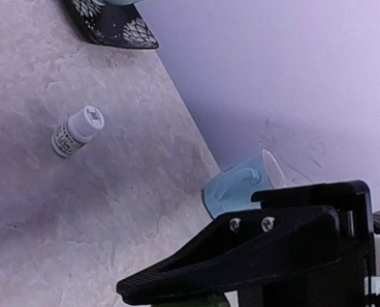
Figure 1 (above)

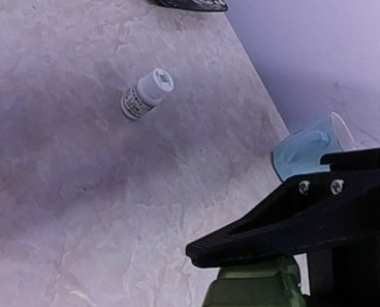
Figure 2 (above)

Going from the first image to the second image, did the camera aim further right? no
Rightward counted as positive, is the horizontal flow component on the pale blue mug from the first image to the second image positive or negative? positive
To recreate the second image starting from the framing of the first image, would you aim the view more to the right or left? left
